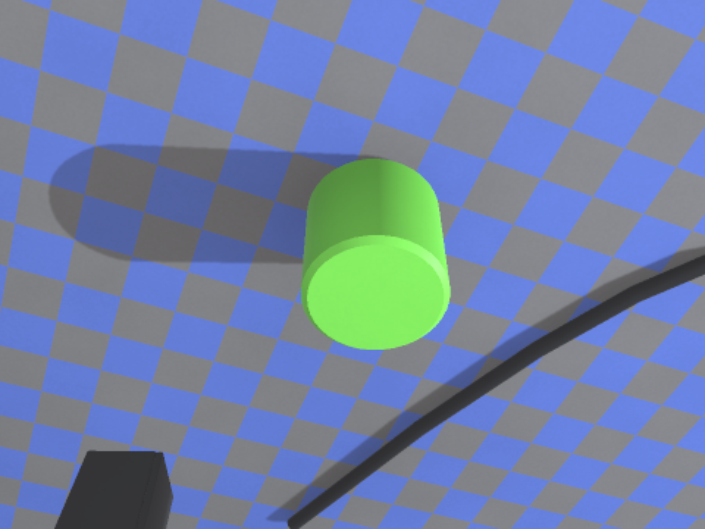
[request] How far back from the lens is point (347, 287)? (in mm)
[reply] It's 163 millimetres away.
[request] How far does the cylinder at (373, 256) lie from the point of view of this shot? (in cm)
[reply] Close to 16 centimetres.
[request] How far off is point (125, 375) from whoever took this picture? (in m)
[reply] Point (125, 375) sits about 0.22 metres away.
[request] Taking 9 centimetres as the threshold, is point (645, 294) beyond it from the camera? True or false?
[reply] true
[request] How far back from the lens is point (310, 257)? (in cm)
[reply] The depth is 16 centimetres.
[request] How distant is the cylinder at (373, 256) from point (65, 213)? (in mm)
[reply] approx 75 millimetres
